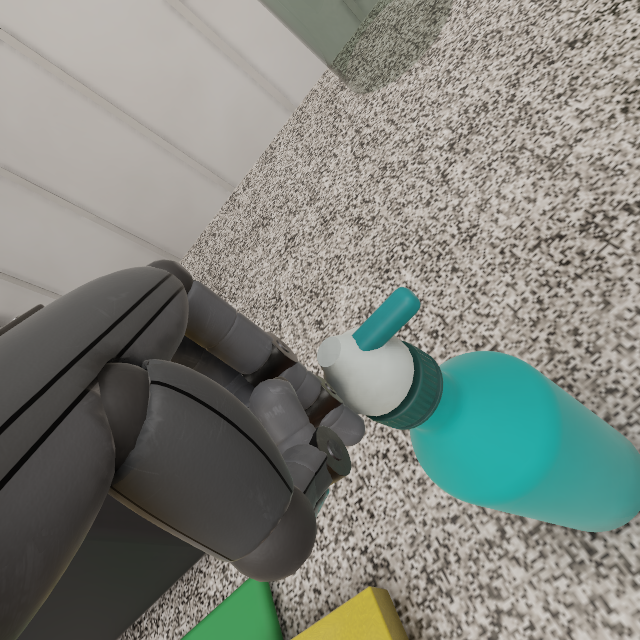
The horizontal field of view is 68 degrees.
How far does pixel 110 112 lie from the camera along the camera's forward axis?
0.99 meters

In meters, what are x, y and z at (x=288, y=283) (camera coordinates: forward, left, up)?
(0.618, 0.041, 0.048)

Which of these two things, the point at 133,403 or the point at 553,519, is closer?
the point at 133,403

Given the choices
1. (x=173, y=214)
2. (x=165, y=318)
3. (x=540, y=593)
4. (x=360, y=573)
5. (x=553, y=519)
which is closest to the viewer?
(x=165, y=318)

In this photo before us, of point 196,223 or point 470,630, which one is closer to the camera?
point 470,630

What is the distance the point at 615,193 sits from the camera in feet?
1.18

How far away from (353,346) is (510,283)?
0.29 m

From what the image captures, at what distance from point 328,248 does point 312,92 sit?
1.114ft

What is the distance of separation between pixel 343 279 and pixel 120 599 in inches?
17.06

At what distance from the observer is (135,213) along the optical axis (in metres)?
1.15

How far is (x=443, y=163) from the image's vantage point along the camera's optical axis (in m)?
0.50

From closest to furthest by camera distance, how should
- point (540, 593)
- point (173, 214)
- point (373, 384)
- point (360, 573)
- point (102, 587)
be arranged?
point (373, 384) < point (540, 593) < point (360, 573) < point (102, 587) < point (173, 214)

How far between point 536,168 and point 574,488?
307mm

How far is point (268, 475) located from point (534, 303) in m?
0.34

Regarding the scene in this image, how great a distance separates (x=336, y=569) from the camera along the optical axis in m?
0.41

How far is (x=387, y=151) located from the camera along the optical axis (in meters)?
0.58

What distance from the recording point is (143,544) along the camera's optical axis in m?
0.47

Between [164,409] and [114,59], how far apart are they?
42.73 inches

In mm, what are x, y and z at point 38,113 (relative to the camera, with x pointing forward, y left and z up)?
(952, 568, 417)

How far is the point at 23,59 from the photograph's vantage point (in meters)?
0.89

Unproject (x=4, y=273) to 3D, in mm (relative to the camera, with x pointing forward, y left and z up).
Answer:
(1124, 751, 111)

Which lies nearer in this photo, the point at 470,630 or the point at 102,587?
the point at 470,630

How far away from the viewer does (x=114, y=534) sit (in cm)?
44.8
